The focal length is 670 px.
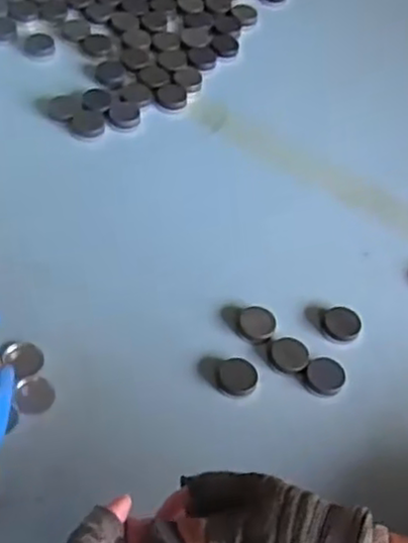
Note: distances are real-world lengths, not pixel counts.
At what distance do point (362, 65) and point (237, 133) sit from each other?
0.24 metres

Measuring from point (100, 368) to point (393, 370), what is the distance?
0.27 meters

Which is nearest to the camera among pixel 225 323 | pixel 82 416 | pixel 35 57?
pixel 82 416

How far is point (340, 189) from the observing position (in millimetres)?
734

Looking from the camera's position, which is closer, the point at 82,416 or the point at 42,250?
the point at 82,416

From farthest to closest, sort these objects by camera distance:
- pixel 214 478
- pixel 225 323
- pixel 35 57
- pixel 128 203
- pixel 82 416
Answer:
pixel 35 57
pixel 128 203
pixel 225 323
pixel 82 416
pixel 214 478

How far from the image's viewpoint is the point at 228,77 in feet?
2.73

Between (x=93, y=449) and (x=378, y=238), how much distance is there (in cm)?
36.1

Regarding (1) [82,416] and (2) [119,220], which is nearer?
(1) [82,416]

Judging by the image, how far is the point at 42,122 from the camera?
0.72 meters

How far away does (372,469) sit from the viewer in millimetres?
567

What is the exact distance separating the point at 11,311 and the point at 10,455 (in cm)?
13.7

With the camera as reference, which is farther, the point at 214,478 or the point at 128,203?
the point at 128,203

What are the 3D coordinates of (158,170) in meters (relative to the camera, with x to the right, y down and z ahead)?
(-0.050, -0.102, 0.719)

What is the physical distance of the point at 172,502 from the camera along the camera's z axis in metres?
0.40

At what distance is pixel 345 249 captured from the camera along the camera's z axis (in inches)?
27.03

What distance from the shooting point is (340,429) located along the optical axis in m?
0.57

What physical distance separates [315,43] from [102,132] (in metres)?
0.33

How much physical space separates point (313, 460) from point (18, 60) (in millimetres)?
541

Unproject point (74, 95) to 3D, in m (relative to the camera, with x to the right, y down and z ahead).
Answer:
(-0.143, -0.187, 0.750)

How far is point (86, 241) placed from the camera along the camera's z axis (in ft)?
2.13

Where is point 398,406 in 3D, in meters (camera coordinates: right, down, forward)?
(0.170, 0.122, 0.608)

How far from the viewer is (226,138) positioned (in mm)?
758
